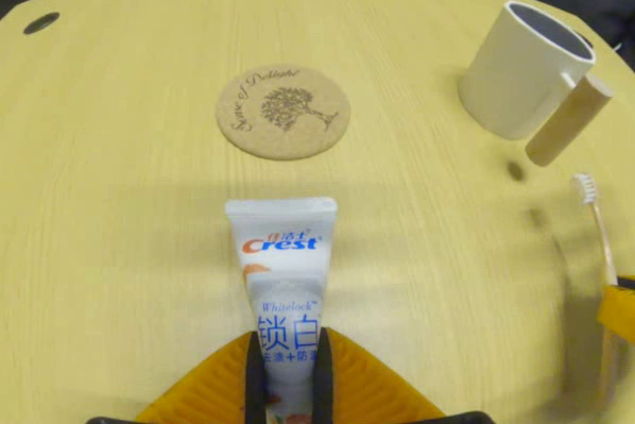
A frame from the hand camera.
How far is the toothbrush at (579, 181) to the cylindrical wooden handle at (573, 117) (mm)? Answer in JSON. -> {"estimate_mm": 47}
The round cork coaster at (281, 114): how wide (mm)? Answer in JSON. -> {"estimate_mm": 89}
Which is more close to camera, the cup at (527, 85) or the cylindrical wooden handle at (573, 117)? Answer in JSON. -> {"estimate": "cylindrical wooden handle"}
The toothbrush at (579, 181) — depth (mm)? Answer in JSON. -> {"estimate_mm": 158}
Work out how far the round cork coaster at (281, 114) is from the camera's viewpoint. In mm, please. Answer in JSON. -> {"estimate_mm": 217}
